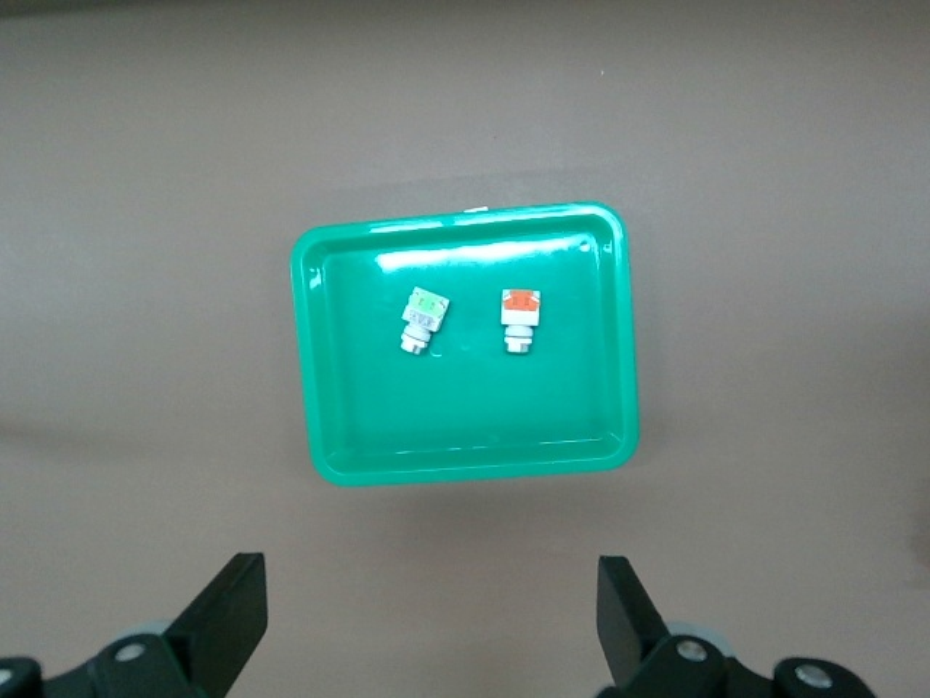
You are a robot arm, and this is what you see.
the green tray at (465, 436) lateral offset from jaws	Right 6 mm.
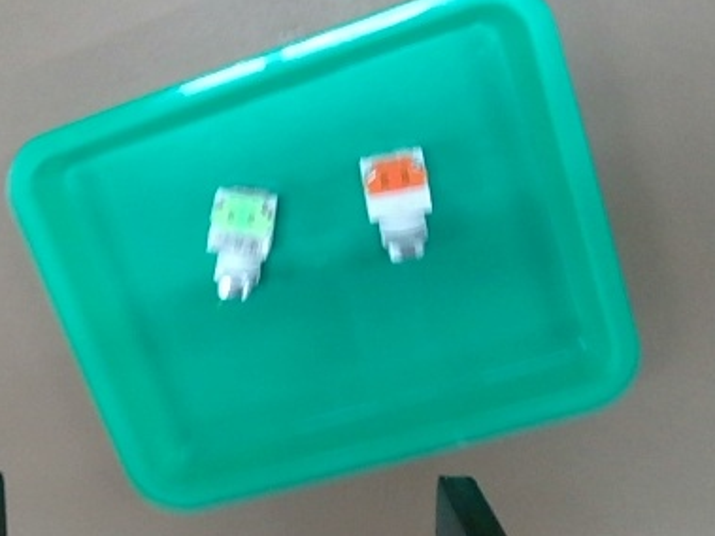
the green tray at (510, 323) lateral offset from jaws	Right 161 mm.
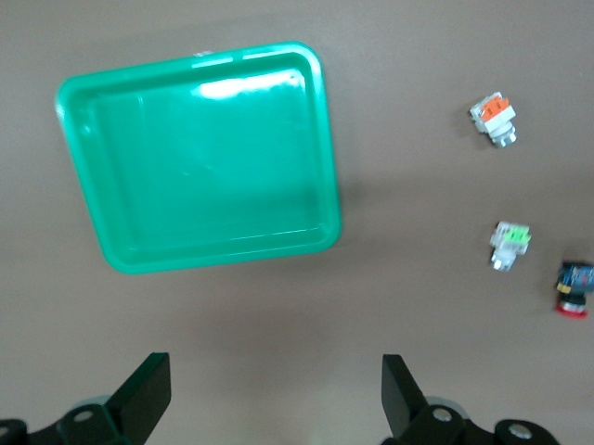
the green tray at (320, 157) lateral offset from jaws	Right 36 mm.
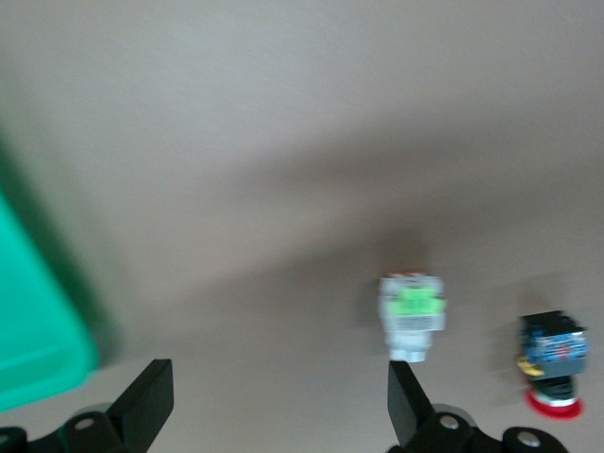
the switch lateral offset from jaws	Right 87 mm.
